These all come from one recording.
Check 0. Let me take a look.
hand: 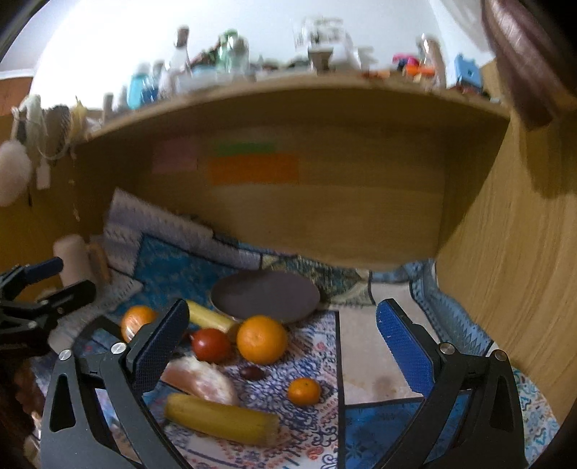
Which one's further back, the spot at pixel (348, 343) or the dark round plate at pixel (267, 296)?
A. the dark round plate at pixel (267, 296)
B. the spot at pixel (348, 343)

A

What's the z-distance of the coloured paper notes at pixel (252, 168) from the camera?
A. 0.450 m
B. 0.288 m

A

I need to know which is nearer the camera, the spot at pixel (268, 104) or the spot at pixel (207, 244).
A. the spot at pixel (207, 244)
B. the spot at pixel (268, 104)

B

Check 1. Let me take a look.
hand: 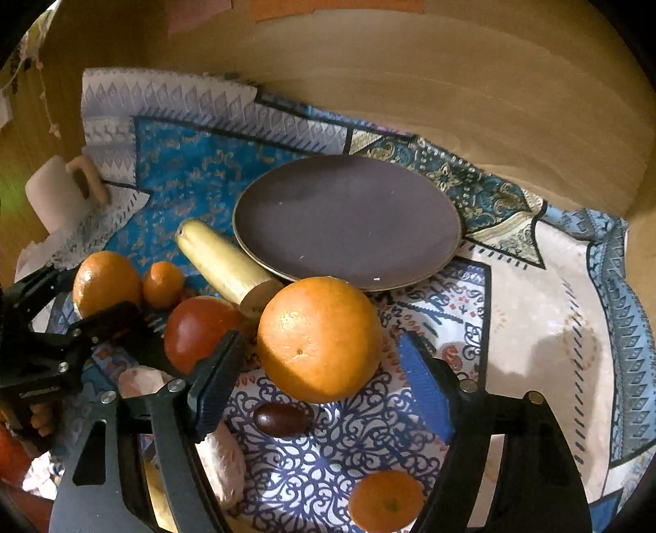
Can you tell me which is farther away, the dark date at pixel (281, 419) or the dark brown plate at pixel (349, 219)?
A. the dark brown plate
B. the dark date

A

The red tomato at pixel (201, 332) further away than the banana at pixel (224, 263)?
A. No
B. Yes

A

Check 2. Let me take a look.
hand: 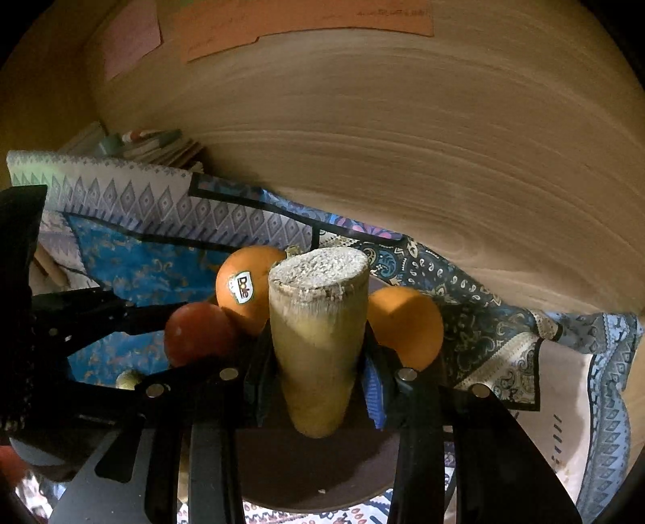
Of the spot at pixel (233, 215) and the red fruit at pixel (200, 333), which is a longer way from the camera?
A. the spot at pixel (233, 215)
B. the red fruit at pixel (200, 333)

A

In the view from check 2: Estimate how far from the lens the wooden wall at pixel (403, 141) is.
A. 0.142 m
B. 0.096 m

A

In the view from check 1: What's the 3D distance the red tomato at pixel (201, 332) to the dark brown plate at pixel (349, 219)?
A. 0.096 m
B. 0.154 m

B

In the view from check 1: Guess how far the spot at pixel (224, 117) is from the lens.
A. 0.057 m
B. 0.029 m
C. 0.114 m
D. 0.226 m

D

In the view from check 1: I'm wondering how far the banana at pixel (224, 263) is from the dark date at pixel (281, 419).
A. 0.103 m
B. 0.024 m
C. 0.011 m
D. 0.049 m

A

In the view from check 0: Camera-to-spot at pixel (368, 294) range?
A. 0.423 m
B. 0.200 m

A

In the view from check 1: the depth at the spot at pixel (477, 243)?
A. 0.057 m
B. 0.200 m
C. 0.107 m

B

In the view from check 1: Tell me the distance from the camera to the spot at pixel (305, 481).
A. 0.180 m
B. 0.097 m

B

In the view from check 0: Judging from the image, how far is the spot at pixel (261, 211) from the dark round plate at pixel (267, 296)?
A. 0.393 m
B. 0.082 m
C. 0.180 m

C

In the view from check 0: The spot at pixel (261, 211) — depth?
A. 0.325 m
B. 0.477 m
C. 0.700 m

B

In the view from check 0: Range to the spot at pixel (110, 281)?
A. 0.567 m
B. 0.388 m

B

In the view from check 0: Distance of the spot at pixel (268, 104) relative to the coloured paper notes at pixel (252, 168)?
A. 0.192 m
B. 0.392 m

A

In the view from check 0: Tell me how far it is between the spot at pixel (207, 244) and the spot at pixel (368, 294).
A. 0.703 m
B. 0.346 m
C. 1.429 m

B

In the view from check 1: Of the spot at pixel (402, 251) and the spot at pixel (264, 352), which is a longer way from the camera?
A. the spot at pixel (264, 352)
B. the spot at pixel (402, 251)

B

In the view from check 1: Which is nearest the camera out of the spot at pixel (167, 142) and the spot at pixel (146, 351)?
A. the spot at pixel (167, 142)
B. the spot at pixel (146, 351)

B

